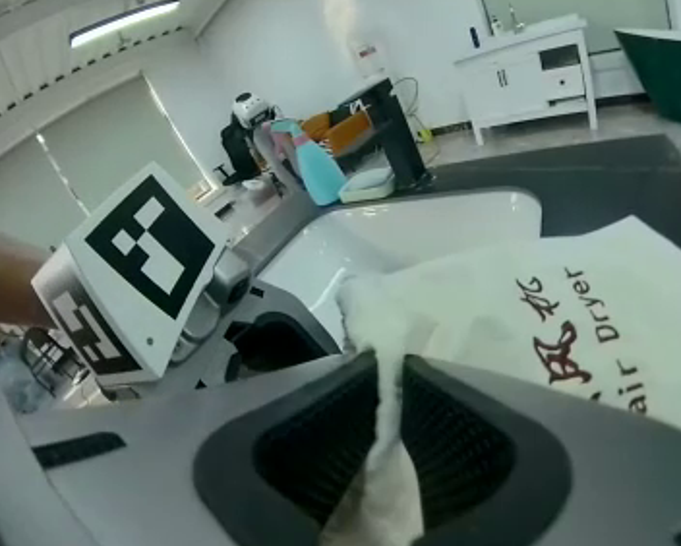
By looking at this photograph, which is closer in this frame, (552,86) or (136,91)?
(552,86)

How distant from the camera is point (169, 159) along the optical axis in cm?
410.5

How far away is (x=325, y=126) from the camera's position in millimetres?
3342

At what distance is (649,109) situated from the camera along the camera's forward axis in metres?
1.216

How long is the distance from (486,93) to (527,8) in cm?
90.1

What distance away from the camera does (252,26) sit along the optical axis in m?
2.976

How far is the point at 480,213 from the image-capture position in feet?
1.195

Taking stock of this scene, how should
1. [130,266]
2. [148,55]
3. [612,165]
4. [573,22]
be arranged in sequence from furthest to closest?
[148,55]
[573,22]
[612,165]
[130,266]

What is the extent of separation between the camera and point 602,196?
232mm

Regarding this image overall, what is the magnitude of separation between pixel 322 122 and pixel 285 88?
31.88 inches

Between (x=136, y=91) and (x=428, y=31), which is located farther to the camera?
(x=136, y=91)

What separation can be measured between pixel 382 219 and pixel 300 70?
359.4cm

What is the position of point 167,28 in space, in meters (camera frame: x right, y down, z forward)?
(-2.737, -3.387, 3.161)

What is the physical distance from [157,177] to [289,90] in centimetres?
410.8

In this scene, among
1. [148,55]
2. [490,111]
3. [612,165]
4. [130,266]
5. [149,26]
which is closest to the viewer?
[130,266]

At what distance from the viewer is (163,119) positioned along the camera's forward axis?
3883 millimetres

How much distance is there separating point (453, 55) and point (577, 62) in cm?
117.0

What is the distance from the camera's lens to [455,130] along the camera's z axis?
257.8cm

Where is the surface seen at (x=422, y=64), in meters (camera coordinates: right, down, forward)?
(0.739, -1.979, 2.268)

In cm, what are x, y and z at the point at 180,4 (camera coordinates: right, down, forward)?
(-229.1, -332.7, 270.6)

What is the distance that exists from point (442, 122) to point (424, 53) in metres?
0.732

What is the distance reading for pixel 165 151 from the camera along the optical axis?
4037mm
